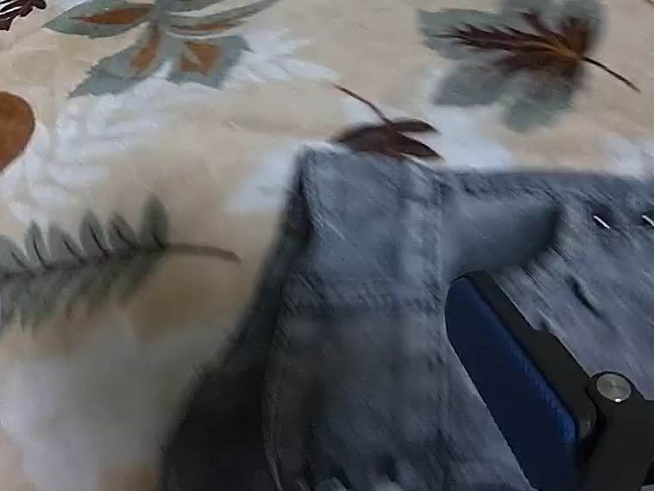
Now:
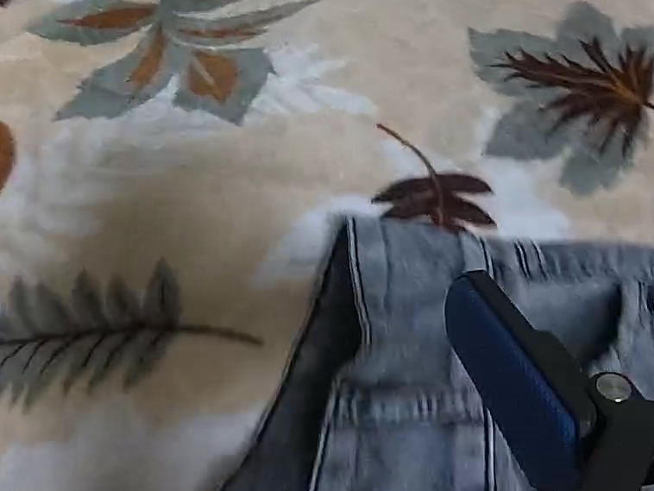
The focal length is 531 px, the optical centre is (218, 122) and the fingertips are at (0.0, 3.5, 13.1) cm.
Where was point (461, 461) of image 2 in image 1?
[409, 340]
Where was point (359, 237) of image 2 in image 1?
[316, 163]
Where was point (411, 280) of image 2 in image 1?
[362, 197]
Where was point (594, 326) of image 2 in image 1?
[537, 237]
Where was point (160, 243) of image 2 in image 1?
[153, 185]
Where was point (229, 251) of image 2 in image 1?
[210, 187]
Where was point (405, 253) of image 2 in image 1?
[357, 176]
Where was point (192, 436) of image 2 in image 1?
[177, 340]
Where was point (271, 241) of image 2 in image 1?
[244, 177]
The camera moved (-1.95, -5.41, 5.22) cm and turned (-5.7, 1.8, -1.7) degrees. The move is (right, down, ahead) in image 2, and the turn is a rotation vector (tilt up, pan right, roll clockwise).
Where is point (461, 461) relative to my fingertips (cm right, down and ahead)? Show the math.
In image 1: (409, 340)
Lens distortion: too large to triangulate
Depth by eye ≈ 15.1 cm
Right of the camera ≈ 8.9 cm
Down from the camera ≈ 12.5 cm
From the fingertips = (right, down, depth) - fingertips = (8.9, 12.5, 15.1) - (0.0, 3.5, 13.1) = (8.9, 9.0, 2.0) cm
If I closed now, would that point be between the fingertips? no
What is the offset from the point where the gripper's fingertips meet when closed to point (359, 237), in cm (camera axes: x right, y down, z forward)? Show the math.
In image 1: (316, 163)
Lens distortion: small
Corrected for the turn = (316, 163) rotated by (5.7, -1.8, 1.7) degrees = (298, 113)
Disparity in y = 113 - 237 = -124 px
Pixels from centre = 113 - 122 = -9 px
Depth = (focal length · move down - pixels from centre · move ahead) / disparity = (531 · (-5.41) - (-9) · 5.22) / (-124) = (-2872.71 - (-46.98)) / (-124) = -2825.73 / (-124) = 22.8 cm
Right of the camera ≈ 6.3 cm
Down from the camera ≈ 5.1 cm
From the fingertips = (right, down, depth) - fingertips = (6.3, 5.1, 22.8) - (0.0, 3.5, 13.1) = (6.3, 1.6, 9.7) cm
If I closed now, would that point be between the fingertips? no
